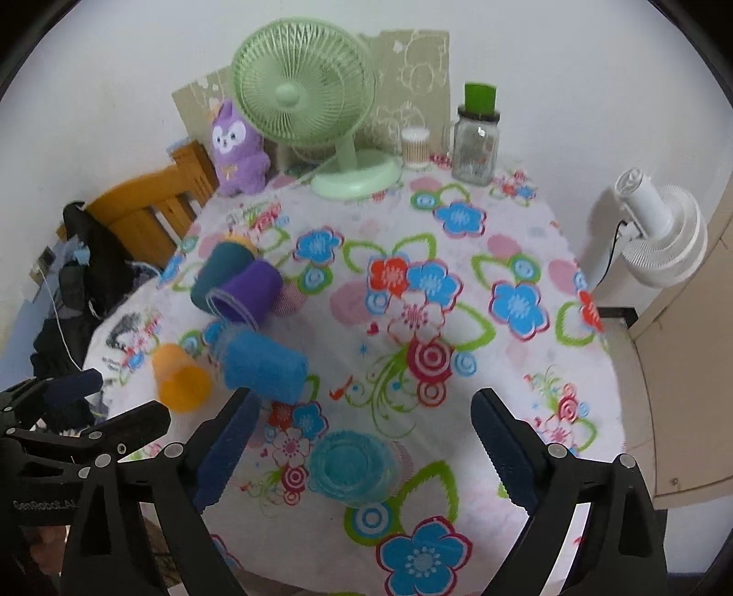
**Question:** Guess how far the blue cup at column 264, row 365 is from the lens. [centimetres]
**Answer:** 25.1

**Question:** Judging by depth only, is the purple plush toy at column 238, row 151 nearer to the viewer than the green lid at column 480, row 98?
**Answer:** No

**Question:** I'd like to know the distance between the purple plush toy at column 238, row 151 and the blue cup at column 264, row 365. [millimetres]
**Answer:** 461

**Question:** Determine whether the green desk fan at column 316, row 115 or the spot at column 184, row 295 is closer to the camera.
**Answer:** green desk fan at column 316, row 115

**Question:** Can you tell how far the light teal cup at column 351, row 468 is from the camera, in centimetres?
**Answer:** 17.4

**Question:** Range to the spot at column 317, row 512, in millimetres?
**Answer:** 220

